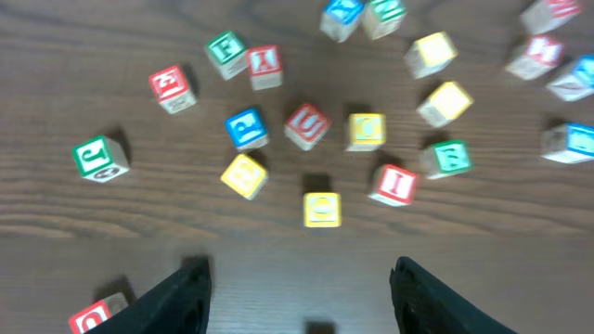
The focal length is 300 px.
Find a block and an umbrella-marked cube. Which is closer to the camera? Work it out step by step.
Block: at (99, 157), depth ≈ 26.7 cm
Umbrella-marked cube: at (448, 101), depth ≈ 29.4 cm
Comparison: 26.7 < 29.4
Closer: block
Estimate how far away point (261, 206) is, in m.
0.297
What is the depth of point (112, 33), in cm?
32.3
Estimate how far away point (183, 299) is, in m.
0.077
